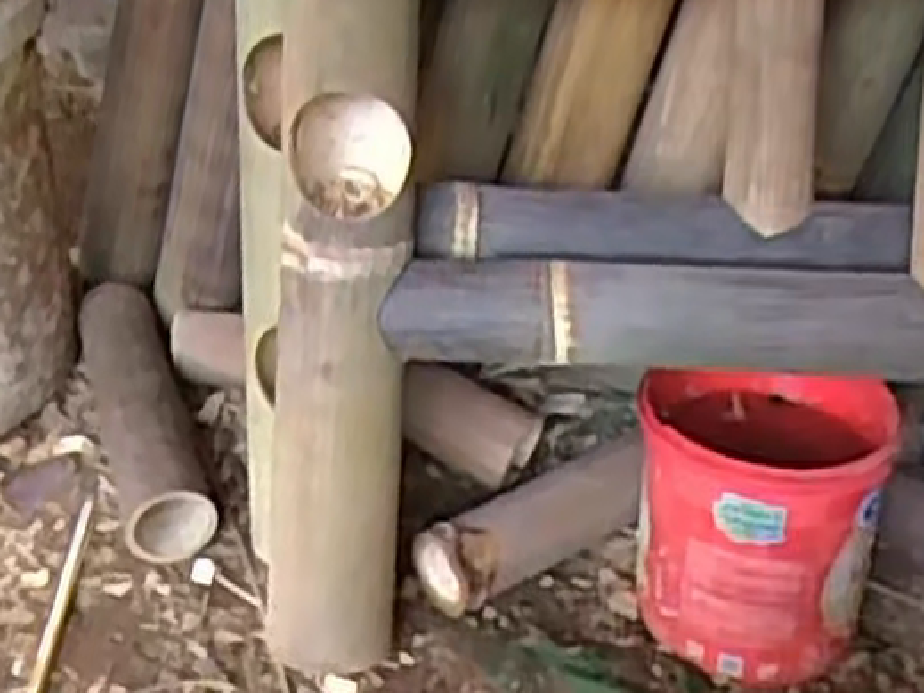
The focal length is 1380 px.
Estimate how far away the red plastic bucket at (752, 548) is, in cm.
83.0
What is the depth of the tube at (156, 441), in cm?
99.8
